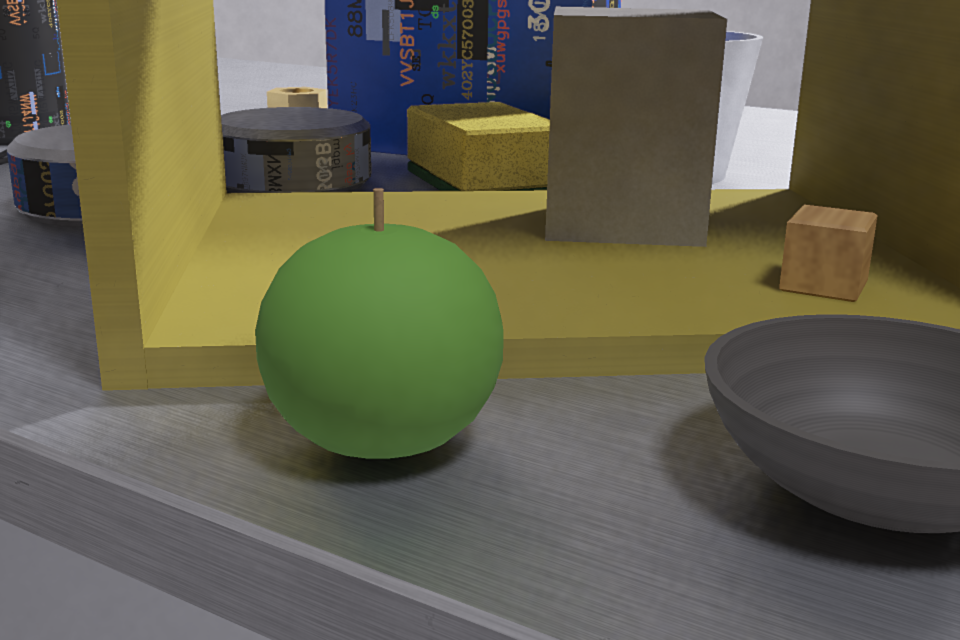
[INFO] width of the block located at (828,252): 2.8 cm
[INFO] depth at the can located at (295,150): 51.9 cm
